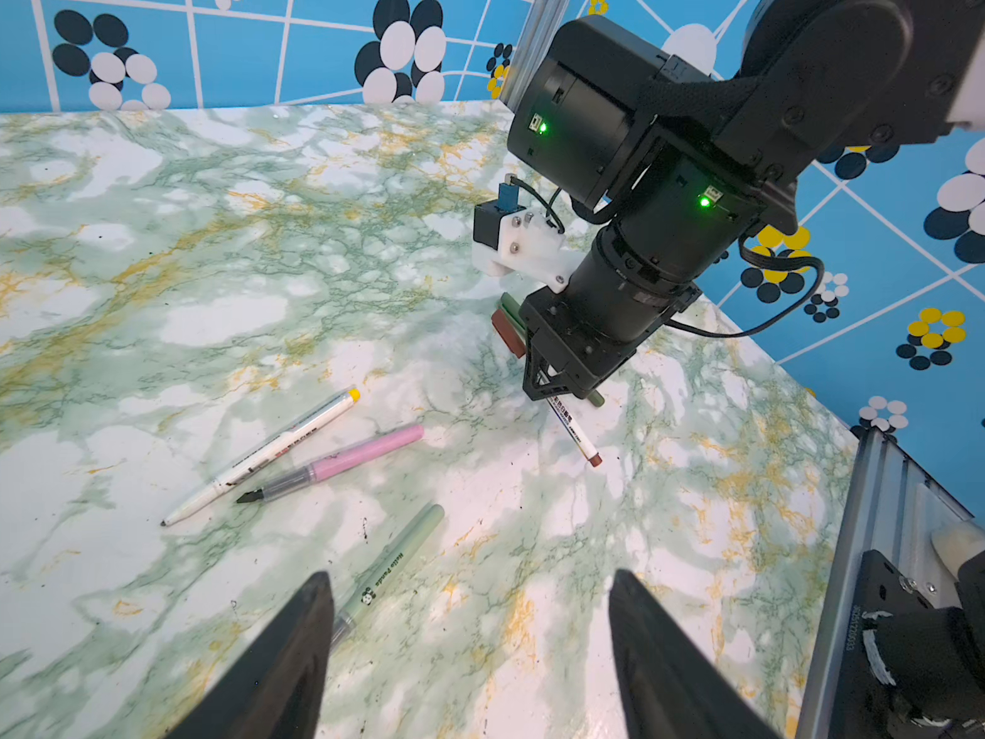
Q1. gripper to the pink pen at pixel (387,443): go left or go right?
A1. left

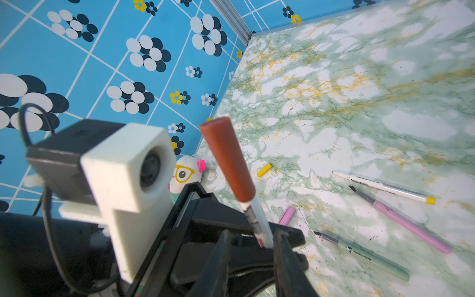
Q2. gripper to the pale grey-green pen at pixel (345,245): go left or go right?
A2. right

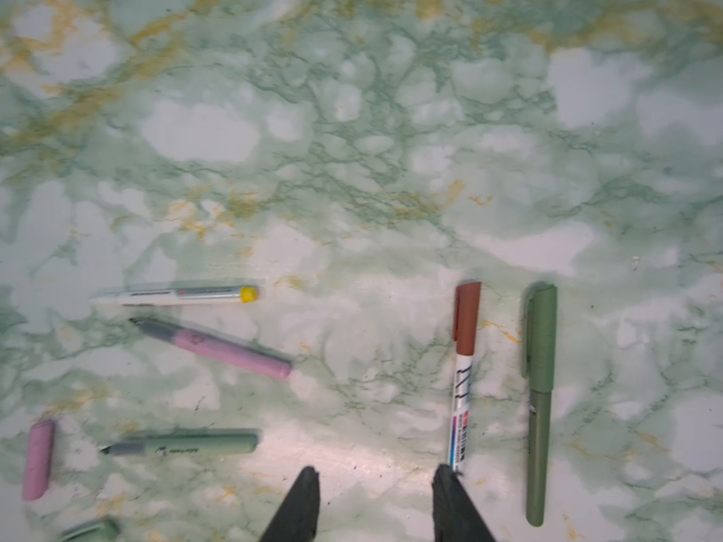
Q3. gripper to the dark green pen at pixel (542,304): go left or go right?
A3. right

